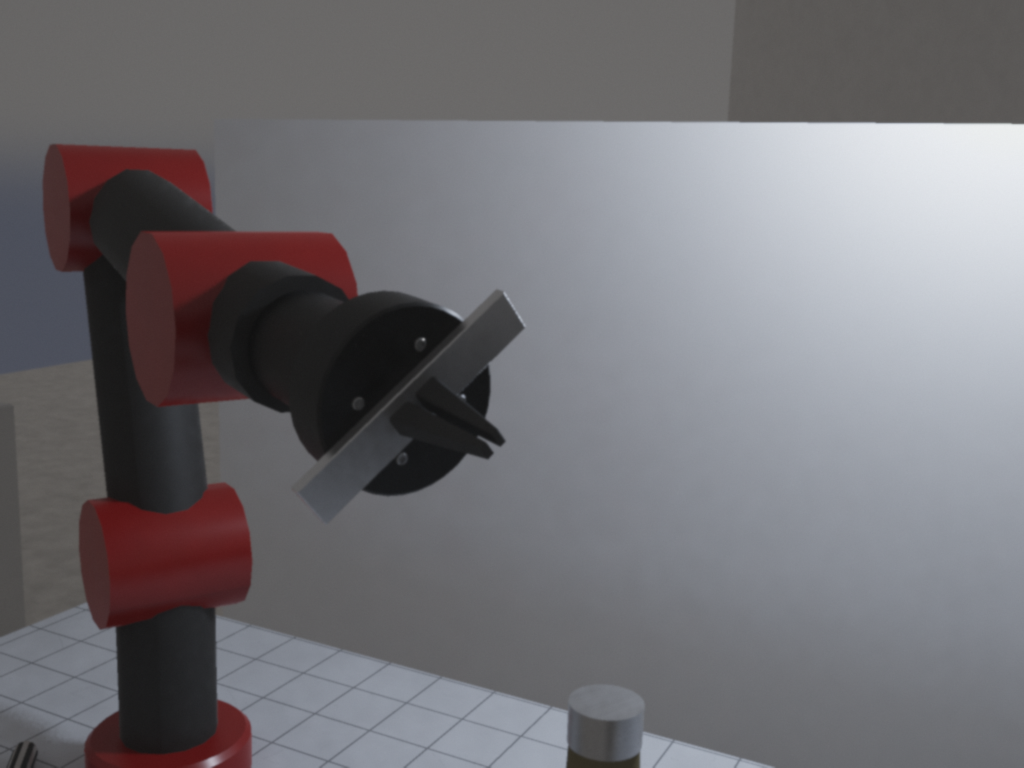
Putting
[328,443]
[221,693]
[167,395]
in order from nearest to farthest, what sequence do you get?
1. [328,443]
2. [167,395]
3. [221,693]

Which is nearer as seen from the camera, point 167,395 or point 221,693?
point 167,395

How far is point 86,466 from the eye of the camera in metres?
3.905

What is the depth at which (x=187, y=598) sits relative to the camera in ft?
2.405

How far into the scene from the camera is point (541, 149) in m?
1.018

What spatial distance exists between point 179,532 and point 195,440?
66 millimetres

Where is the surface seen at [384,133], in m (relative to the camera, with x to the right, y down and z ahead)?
(-0.128, -0.251, 1.094)

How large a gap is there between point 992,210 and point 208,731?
0.705 m

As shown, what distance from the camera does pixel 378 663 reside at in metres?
0.980

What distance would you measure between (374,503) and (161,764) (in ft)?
1.508

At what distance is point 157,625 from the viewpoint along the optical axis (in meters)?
0.733

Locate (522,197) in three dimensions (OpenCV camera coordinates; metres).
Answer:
(0.010, -0.177, 1.035)

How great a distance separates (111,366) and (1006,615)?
719mm

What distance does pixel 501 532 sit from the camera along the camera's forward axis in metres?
1.102

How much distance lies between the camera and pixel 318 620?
4.040 feet

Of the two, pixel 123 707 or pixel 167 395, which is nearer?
pixel 167 395

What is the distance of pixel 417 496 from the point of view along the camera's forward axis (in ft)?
3.750

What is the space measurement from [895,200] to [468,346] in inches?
22.37

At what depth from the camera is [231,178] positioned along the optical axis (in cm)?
119.3

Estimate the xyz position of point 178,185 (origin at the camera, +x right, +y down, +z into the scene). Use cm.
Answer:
(-22.9, -13.6, 75.0)

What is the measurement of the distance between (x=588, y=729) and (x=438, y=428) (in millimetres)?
130

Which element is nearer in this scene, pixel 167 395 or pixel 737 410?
pixel 167 395

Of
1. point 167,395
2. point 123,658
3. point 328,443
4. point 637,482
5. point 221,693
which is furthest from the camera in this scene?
point 637,482
